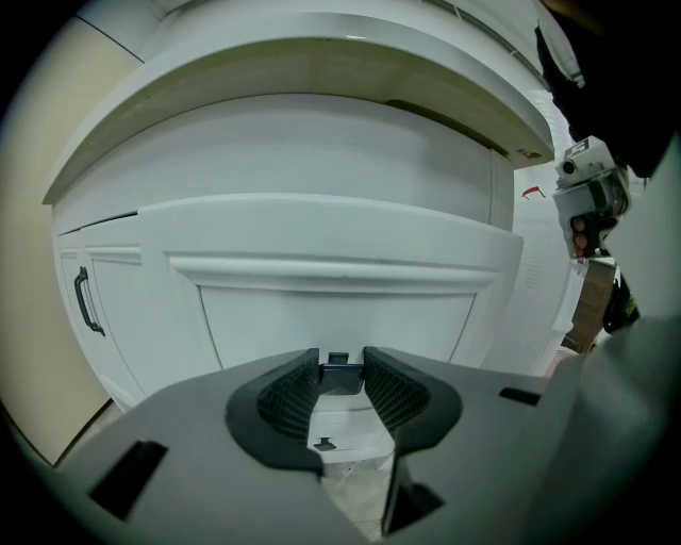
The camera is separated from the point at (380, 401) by 0.08 meters.
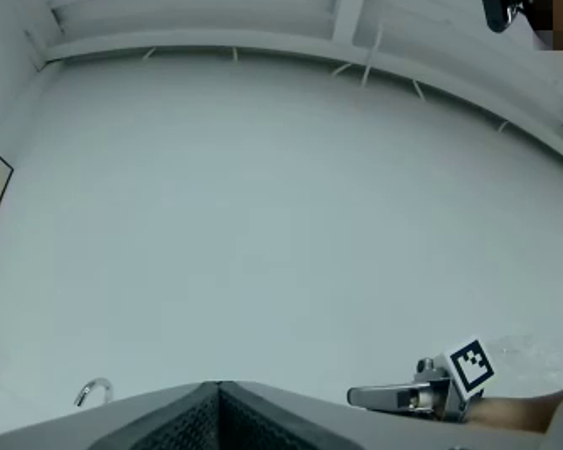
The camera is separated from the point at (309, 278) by 0.85 meters.
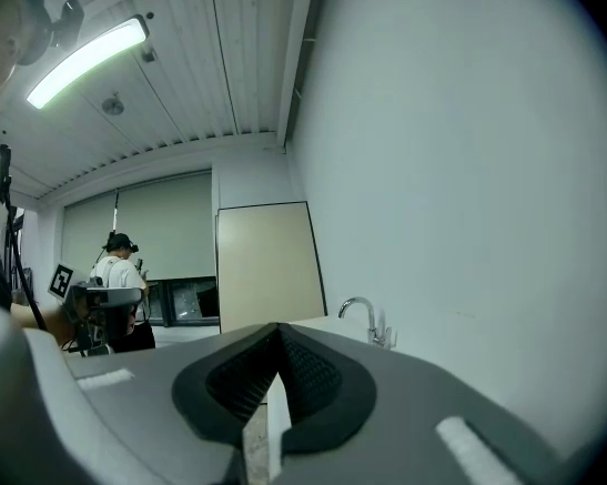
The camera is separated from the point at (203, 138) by 1.78 meters.
